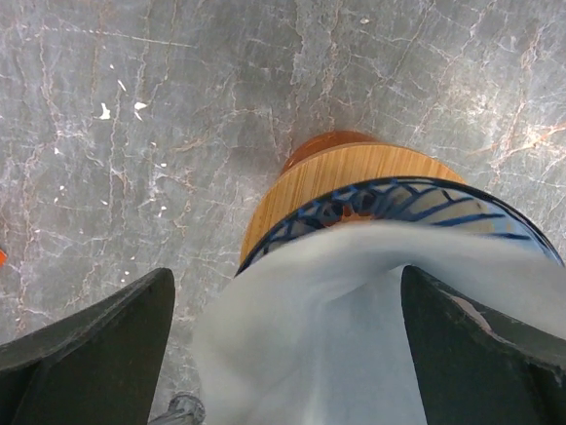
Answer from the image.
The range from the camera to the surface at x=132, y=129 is 0.294 metres.
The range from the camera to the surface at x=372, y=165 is 0.150 metres.
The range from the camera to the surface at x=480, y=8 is 0.264 metres.
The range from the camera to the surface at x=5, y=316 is 0.338 metres.
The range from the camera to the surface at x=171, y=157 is 0.298 metres.
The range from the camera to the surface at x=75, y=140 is 0.298 metres.
